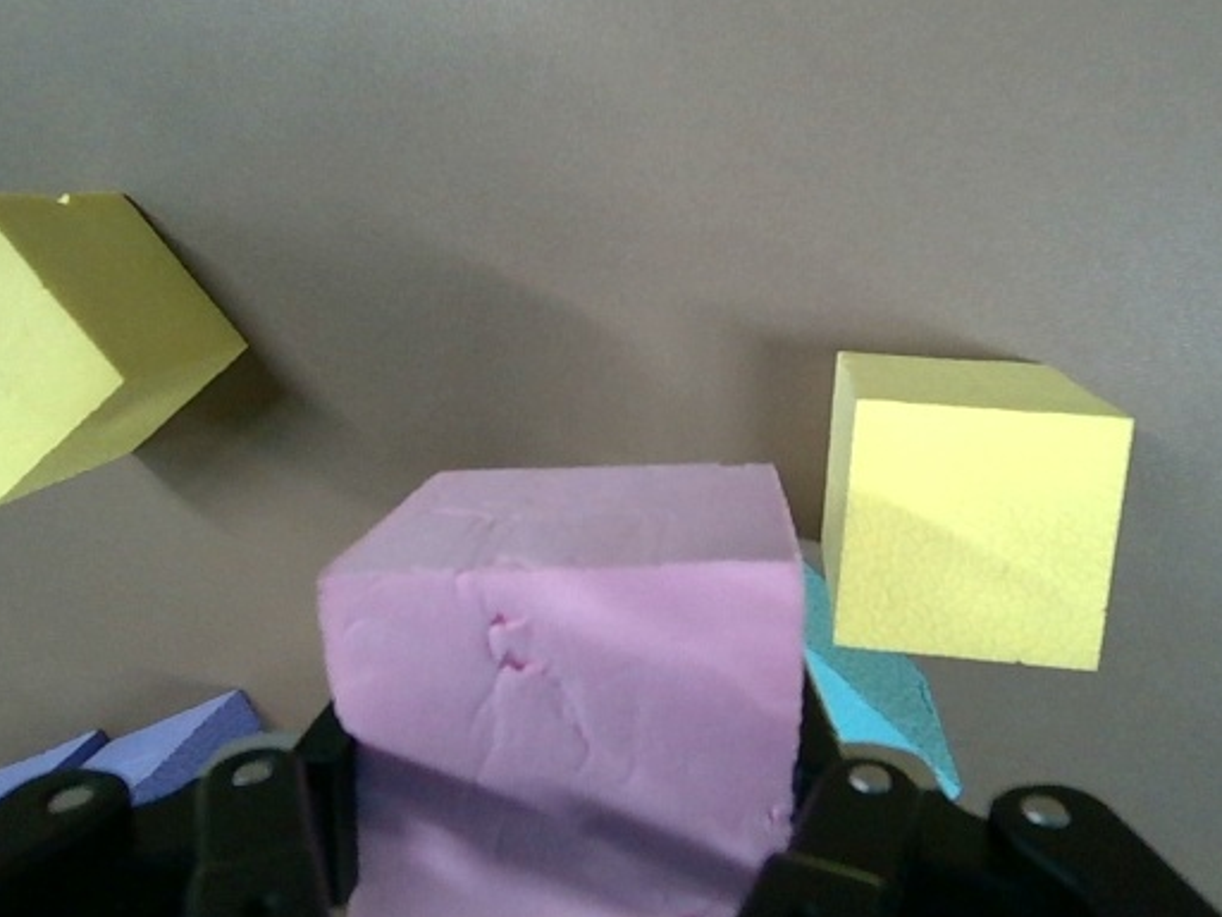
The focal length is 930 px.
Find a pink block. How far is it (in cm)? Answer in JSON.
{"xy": [569, 648], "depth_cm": 11.3}
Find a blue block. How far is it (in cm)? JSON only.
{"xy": [874, 691], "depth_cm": 23.5}
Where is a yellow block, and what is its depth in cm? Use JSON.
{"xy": [48, 333], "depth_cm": 23.6}
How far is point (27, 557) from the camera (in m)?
0.320
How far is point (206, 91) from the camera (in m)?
0.280
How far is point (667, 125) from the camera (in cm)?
26.3
